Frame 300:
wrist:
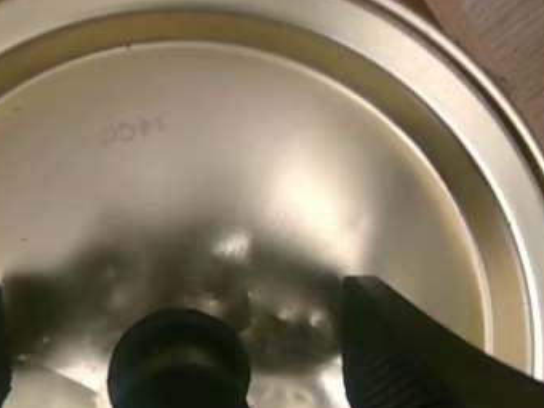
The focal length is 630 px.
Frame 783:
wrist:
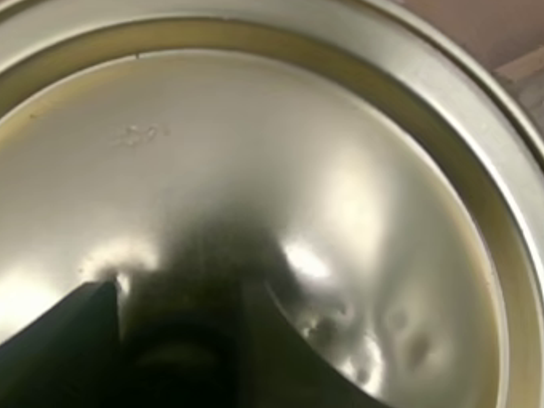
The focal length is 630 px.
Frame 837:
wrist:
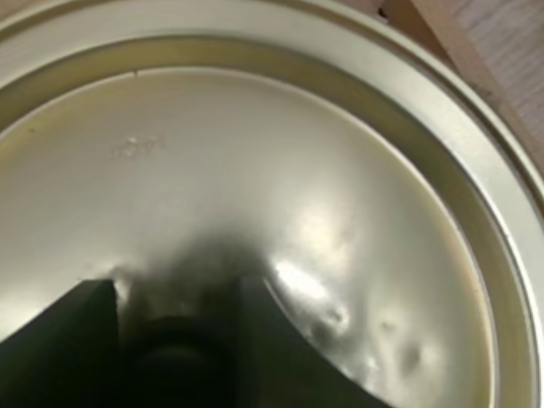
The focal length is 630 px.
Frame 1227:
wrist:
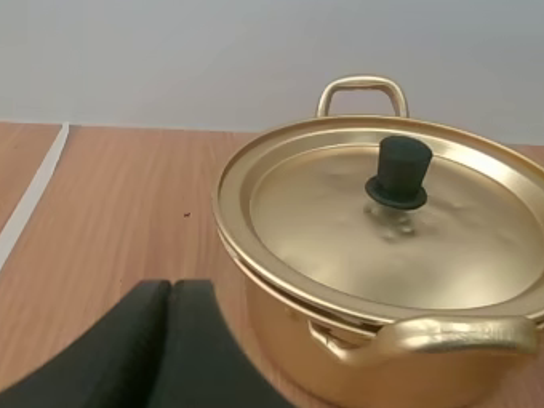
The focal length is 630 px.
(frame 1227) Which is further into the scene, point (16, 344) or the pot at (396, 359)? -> point (16, 344)
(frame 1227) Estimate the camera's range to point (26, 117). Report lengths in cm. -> 49.5 centimetres
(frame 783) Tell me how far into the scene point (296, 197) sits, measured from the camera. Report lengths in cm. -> 14.5 centimetres
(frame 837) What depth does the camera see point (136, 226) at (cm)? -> 13.3 centimetres
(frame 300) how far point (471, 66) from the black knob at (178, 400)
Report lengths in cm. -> 8.7 centimetres
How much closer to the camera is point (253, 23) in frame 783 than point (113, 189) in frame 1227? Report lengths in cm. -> 28.4 centimetres
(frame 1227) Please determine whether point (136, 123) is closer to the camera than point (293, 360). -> no
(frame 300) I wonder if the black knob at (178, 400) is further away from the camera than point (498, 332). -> no
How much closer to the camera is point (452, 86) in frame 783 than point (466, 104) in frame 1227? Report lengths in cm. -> 35.0 centimetres
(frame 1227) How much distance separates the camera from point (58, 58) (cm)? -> 46.7 centimetres
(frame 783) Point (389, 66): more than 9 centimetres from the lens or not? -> yes
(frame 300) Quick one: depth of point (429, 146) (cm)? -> 13.3 centimetres
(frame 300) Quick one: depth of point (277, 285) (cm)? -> 12.8 centimetres
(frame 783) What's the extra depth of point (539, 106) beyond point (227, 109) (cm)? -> 12.4 centimetres
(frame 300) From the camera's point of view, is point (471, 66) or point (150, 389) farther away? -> point (471, 66)
